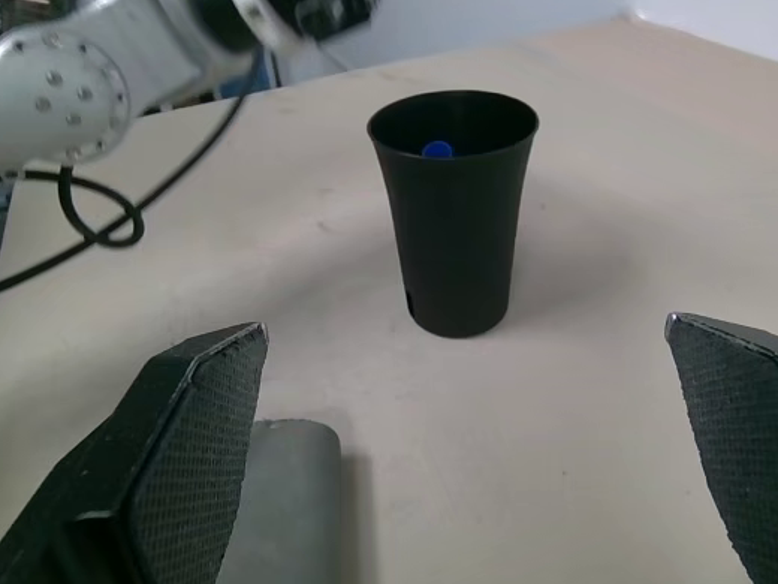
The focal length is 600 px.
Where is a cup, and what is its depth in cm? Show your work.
Position in the image: (446, 252)
Opposite edges: (446, 92), (497, 324)
Span in pixels = √((497 - 446)² + (324 - 92)²) = 238 px
True span ≈ 12.8 cm
Distance from the camera = focal length × true span / span in pixels = 600 × 12.8 / 238 = 32.3 cm
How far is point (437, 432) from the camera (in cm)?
28.2
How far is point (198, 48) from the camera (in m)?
0.27
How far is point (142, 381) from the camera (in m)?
0.07
